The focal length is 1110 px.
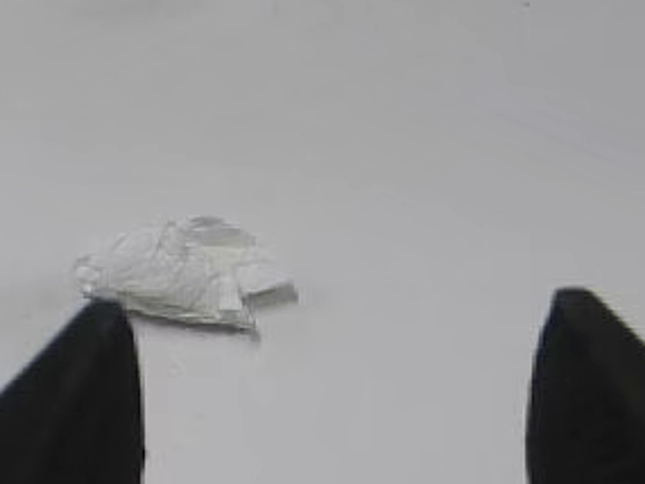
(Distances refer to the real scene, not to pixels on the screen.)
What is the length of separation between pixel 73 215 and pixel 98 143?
0.110 ft

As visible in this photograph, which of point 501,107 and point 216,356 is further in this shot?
point 501,107

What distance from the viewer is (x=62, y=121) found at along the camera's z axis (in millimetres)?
417

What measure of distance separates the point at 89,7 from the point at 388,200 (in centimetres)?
15.5

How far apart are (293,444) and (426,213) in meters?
0.098

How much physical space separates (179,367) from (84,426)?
0.261 metres

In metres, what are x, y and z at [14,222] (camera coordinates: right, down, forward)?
(-0.107, -0.007, 0.390)

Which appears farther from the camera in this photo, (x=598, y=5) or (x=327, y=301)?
(x=598, y=5)

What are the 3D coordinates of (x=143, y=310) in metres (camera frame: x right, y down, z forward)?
(-0.058, 0.022, 0.366)

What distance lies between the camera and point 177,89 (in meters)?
0.426

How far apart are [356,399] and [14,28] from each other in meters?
0.212

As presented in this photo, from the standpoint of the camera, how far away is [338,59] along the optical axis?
436 mm

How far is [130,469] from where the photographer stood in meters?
0.116

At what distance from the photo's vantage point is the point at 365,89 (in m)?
0.427

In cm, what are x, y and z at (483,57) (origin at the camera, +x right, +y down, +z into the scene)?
(6.4, -7.4, 43.7)

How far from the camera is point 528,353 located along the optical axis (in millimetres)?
362

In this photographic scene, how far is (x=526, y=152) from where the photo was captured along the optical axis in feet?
1.343

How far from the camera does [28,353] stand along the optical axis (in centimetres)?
36.0

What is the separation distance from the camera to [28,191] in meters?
0.398

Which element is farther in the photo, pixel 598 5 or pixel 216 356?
pixel 598 5

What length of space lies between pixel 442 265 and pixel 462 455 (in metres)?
0.069
